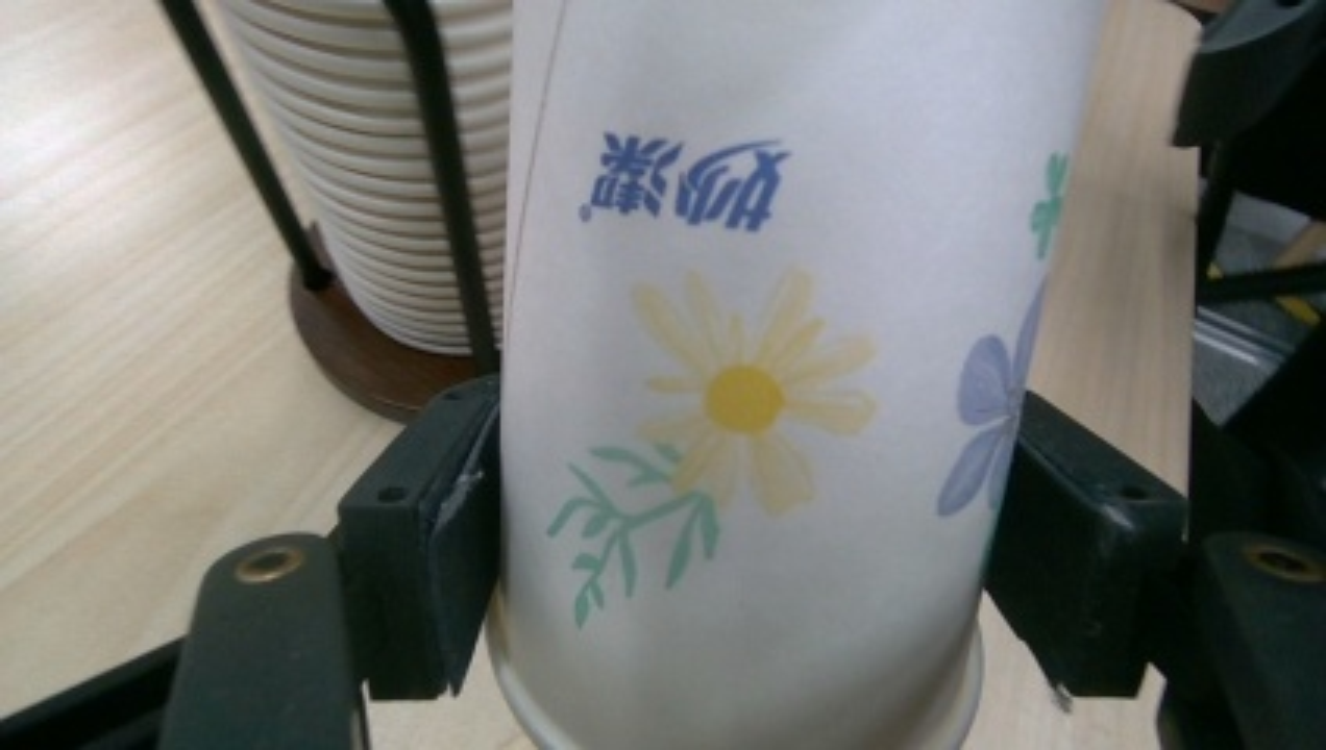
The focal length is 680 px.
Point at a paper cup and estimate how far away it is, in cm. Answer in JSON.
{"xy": [789, 173], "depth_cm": 4.9}
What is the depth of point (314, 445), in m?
0.182
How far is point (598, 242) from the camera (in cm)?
5.4
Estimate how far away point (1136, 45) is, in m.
0.384
